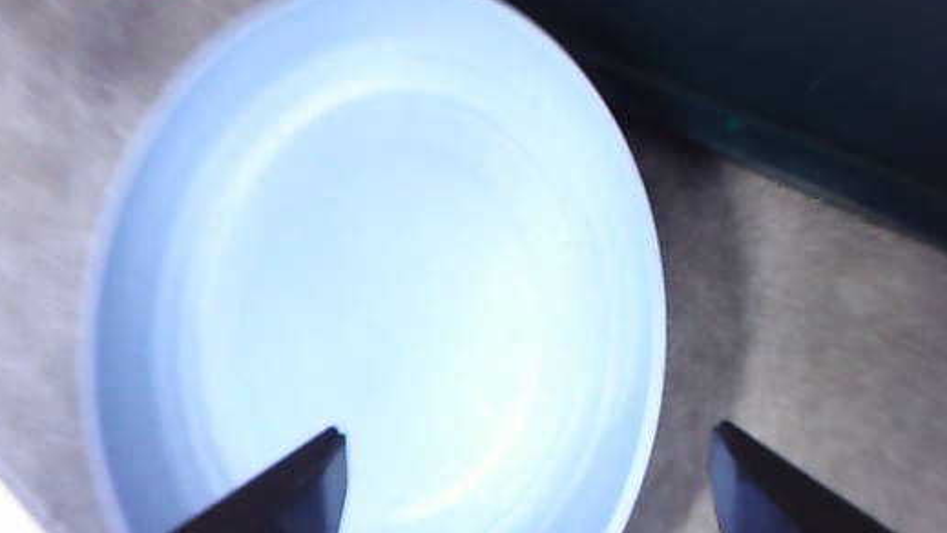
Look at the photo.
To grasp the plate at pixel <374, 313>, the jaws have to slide left.
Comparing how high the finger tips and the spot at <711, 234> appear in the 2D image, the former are lower.
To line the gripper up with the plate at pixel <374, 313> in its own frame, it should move 1.8 inches to the left and 1.3 inches down.
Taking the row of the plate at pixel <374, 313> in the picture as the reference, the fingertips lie below it.
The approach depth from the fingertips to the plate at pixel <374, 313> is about 4.7 inches.
